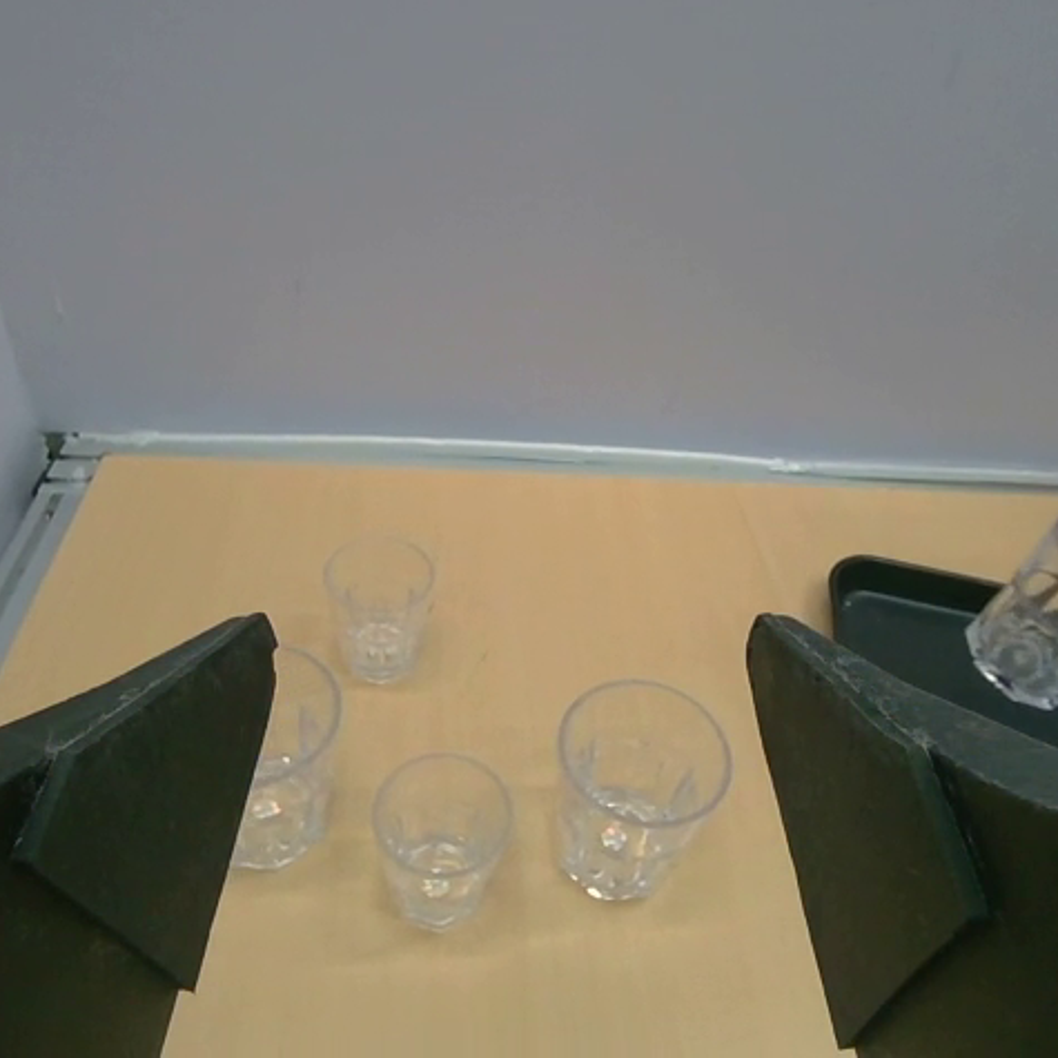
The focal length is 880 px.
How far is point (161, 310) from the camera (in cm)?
64.6
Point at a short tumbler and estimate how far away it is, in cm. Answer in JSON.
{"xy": [644, 758], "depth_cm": 46.0}
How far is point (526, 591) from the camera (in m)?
0.610
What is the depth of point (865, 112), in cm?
59.0
